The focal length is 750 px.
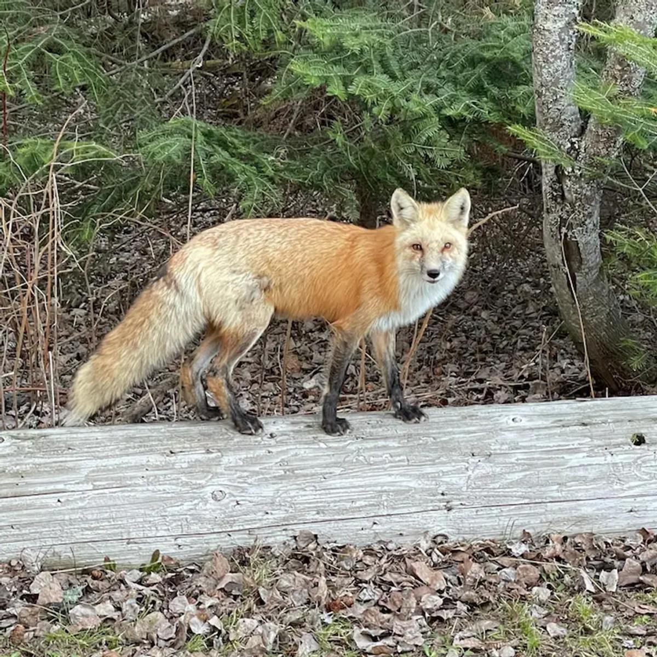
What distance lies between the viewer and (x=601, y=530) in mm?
4141

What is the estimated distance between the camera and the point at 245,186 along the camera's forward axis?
470 centimetres

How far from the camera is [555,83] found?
479cm

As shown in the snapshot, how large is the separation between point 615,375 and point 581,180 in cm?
168

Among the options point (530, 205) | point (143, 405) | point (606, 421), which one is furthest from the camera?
point (530, 205)

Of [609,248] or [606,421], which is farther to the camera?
[609,248]

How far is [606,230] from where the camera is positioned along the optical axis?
5.20 meters

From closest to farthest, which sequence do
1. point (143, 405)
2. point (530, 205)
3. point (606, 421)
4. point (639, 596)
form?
point (639, 596)
point (606, 421)
point (143, 405)
point (530, 205)

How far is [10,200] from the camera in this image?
548 cm

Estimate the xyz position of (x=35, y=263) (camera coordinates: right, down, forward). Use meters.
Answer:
(-1.59, -0.35, 4.07)

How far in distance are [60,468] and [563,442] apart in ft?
8.91

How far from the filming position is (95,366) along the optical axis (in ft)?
13.3

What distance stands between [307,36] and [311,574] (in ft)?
12.3

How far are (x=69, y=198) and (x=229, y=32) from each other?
2.03m

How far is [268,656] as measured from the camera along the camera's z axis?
3.16 metres

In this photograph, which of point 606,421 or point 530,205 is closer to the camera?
point 606,421

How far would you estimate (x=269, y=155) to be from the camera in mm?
5082

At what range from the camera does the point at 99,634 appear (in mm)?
3252

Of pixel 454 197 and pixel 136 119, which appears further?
pixel 136 119

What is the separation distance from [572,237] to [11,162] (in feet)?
12.4

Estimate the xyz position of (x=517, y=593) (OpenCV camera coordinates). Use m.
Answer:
(0.90, 1.26, 3.58)

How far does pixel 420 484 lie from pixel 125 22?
471cm

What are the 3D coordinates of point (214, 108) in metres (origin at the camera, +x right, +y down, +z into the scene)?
(-1.11, -2.15, 7.34)
